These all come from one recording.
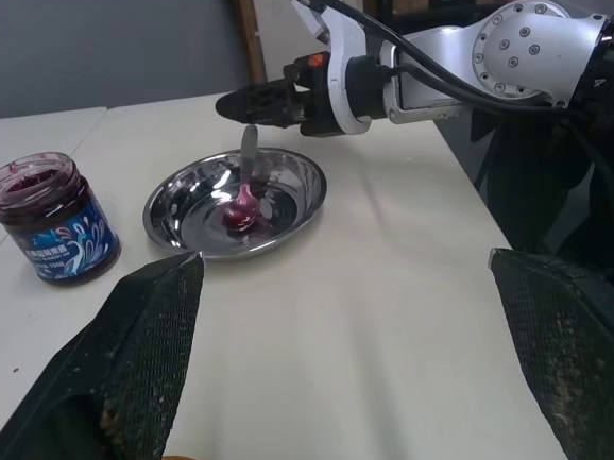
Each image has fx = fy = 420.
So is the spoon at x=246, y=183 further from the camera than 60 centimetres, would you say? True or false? false
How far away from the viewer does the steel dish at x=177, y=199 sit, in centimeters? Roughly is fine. 34
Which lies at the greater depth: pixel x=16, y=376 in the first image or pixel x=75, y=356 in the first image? pixel x=16, y=376 in the first image
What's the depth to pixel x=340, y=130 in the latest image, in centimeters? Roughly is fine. 31
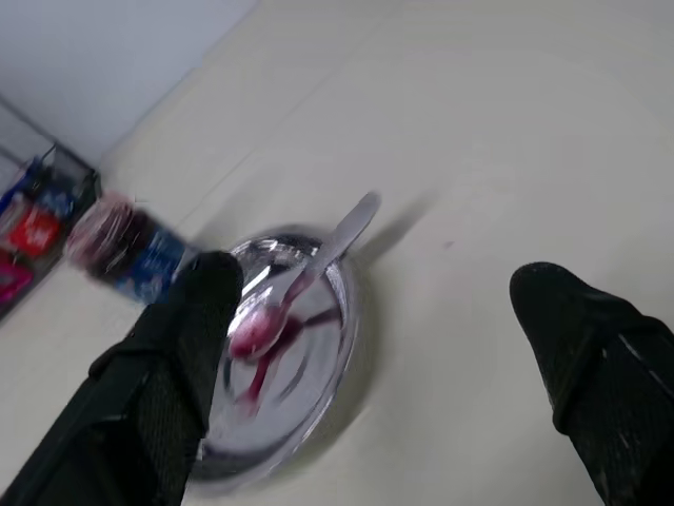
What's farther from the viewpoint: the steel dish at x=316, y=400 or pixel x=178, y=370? steel dish at x=316, y=400
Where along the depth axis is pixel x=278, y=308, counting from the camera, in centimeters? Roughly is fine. 21
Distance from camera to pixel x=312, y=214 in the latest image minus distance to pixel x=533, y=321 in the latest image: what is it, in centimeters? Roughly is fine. 17
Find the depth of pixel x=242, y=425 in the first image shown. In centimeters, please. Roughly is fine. 20
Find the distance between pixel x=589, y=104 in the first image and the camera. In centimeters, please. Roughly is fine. 24
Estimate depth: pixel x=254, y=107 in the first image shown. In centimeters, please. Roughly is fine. 32
